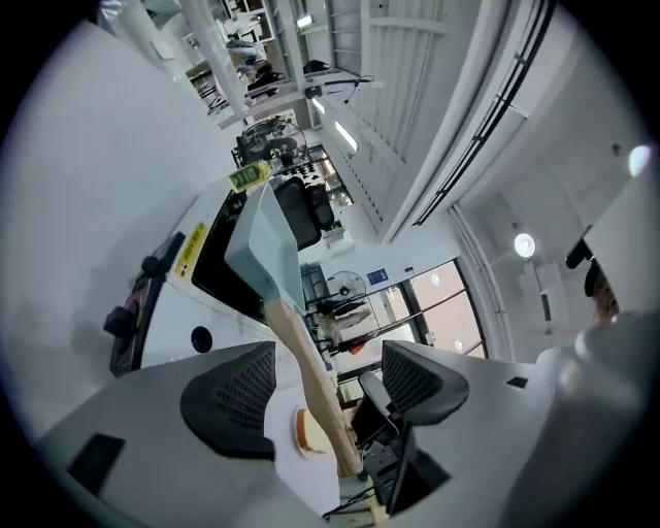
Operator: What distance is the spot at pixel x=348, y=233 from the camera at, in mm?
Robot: 3696 mm or so.
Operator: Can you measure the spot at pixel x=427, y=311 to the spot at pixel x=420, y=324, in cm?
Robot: roughly 37.9 cm
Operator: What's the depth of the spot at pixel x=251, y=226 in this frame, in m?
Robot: I'd say 0.148 m.
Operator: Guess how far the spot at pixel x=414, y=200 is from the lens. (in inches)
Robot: Depth: 89.4 in.
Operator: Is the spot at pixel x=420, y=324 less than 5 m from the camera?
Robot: Yes
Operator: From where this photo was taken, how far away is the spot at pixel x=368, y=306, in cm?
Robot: About 359.4 cm from the camera.
